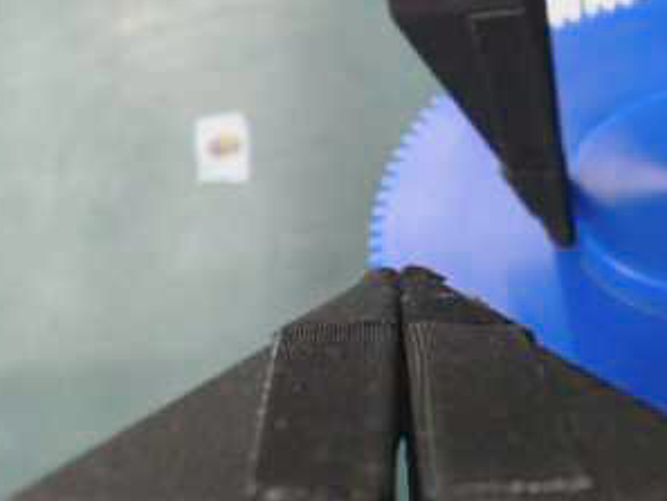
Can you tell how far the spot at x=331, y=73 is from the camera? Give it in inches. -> 19.0 in
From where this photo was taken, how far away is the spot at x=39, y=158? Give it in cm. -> 48.0 cm
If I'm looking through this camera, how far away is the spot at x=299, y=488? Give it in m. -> 0.095 m
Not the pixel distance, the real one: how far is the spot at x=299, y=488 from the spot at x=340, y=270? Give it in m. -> 0.335 m
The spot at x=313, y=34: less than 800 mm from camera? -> yep
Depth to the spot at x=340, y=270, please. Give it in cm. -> 43.0 cm
